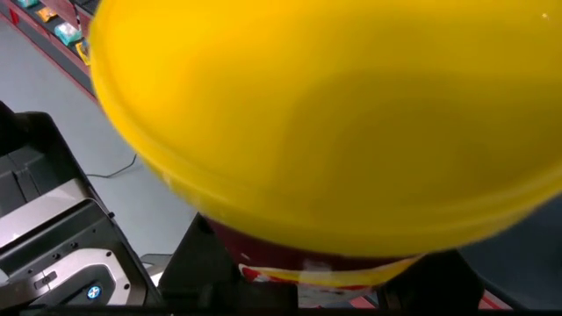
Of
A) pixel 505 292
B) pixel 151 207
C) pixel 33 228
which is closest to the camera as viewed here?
pixel 505 292

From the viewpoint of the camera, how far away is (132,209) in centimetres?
132.3

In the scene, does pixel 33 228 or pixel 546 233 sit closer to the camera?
pixel 546 233

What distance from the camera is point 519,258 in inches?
9.19

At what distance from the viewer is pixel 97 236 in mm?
465

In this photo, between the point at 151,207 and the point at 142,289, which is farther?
the point at 151,207

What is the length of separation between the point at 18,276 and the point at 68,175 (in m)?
0.161

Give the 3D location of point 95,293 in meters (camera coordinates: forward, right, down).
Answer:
(0.453, -0.289, 0.211)

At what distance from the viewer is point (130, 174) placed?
4.641 feet

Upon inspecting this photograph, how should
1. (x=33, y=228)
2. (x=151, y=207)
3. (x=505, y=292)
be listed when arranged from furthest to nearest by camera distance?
(x=151, y=207) → (x=33, y=228) → (x=505, y=292)

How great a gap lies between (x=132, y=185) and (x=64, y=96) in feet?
2.640

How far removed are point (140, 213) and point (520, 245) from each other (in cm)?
137.1

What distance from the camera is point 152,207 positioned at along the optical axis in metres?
1.328

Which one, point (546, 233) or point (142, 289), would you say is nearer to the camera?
point (546, 233)

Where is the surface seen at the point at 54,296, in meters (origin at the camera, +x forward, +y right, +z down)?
(0.442, -0.343, 0.209)

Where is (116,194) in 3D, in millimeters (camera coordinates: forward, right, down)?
(1363, -772, 167)

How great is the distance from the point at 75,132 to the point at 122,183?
0.472 m

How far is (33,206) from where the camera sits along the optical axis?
1.403 feet

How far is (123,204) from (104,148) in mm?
359

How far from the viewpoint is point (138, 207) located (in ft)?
4.356

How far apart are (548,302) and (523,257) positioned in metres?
0.032

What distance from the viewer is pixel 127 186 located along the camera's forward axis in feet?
4.536

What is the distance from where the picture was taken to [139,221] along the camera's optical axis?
1295 millimetres
